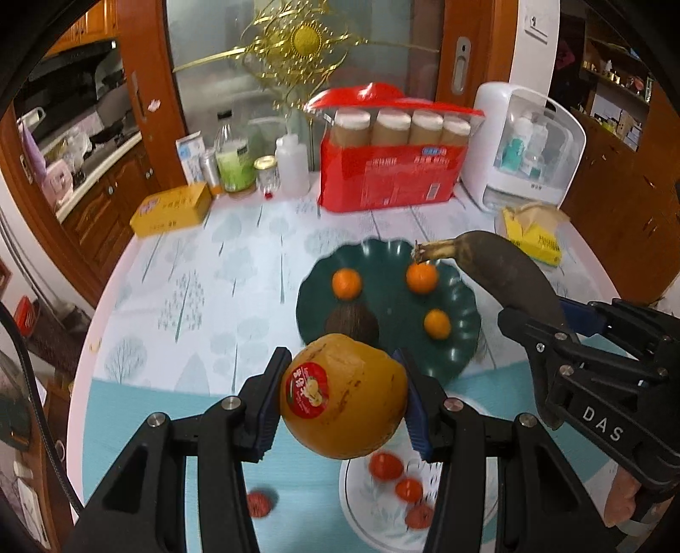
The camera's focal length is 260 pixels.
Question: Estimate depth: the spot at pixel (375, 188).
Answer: Roughly 43.7 cm

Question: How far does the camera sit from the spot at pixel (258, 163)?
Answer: Roughly 49.8 cm

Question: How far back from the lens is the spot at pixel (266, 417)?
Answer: Roughly 7.5 cm

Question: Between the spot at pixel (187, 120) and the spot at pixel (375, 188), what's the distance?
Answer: Roughly 47.9 cm

